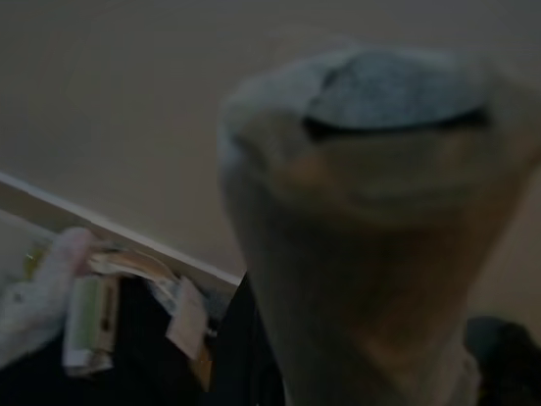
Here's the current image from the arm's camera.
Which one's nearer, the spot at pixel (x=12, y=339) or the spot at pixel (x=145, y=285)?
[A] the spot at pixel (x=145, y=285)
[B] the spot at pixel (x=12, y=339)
B
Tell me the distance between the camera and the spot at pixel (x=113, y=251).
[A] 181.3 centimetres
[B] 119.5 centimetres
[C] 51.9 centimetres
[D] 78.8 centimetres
C
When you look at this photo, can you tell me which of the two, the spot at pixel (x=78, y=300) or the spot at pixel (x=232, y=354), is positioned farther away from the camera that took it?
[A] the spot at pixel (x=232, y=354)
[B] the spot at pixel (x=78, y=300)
B
